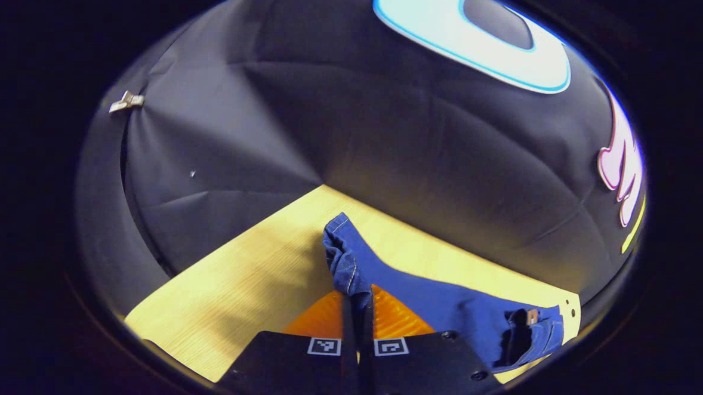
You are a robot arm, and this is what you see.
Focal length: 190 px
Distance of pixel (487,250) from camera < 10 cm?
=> Nope
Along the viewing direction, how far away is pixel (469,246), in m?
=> 0.300 m
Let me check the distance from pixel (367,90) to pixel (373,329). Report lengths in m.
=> 0.267 m
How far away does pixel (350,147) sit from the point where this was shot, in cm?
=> 28.5 cm
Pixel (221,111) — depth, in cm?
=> 27.4 cm
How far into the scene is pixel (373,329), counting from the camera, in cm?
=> 7.4 cm
